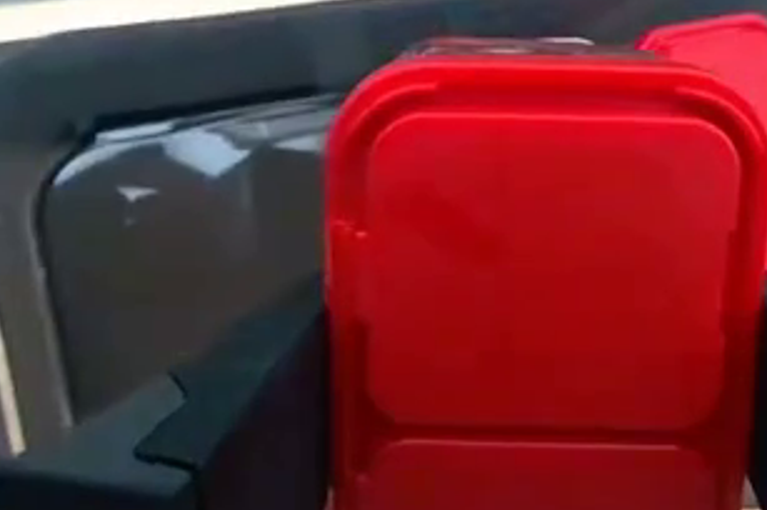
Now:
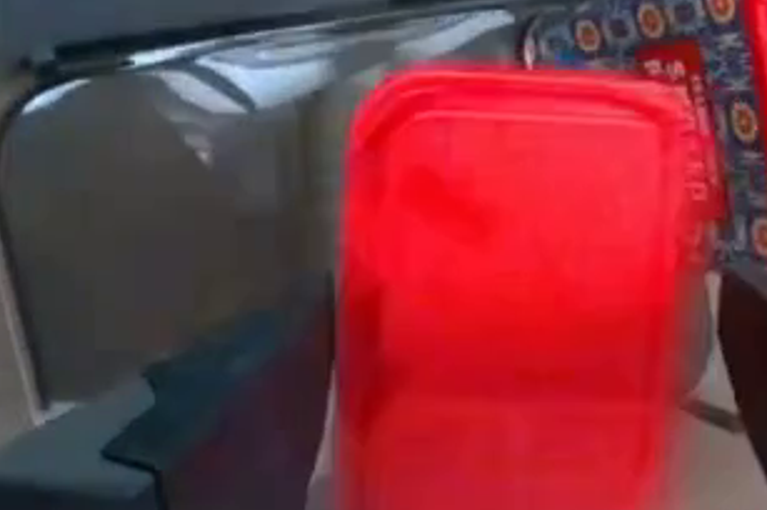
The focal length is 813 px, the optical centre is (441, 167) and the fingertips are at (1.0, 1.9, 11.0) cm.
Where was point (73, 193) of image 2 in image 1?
[104, 236]
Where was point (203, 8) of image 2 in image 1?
[215, 86]
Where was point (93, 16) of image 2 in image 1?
[131, 95]
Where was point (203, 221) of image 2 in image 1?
[209, 259]
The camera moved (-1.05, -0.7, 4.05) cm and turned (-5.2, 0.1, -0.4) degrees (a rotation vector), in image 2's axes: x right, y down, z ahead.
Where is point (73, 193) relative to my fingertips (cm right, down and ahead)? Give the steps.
Match in image 1: (104, 236)
Lens distortion: small
Corrected for the turn = (104, 236) rotated by (5.2, -0.1, 0.4) degrees = (103, 160)
Parallax in y = 160 - 193 = -33 px
Pixels from centre = 160 - 167 = -7 px
Depth = (focal length × move down - pixels from centre × move ahead) / parallax = (813 × (-0.7) - (-7) × 4.05) / (-33) = (-569.1 - (-28.35)) / (-33) = -540.75 / (-33) = 16.4 cm
Right of the camera = (x - centre x) × depth / focal length = (73 - 441) × 16.4 / 813 = -7.4 cm
Down from the camera = (y - centre y) × depth / focal length = (193 - 167) × 16.4 / 813 = 0.5 cm
From the fingertips = (right, down, depth) - fingertips = (-7.4, 0.5, 16.4) - (1.0, 1.9, 11.0) = (-8.4, -1.4, 5.4) cm
Between the fingers? no
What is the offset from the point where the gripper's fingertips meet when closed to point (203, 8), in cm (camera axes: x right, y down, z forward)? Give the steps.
Match in image 1: (215, 86)
Lens distortion: small
Corrected for the turn = (215, 86) rotated by (5.2, -0.1, 0.4) degrees = (211, 9)
Parallax in x = 211 - 203 = 8 px, too small to triangulate
Depth ≈ 16.3 cm
Right of the camera = (x - centre x) × depth / focal length = (203 - 441) × 16.3 / 813 = -4.8 cm
Down from the camera = (y - centre y) × depth / focal length = (8 - 167) × 16.3 / 813 = -3.2 cm
From the fingertips = (right, down, depth) - fingertips = (-4.8, -3.2, 16.3) - (1.0, 1.9, 11.0) = (-5.8, -5.1, 5.3) cm
Between the fingers? no
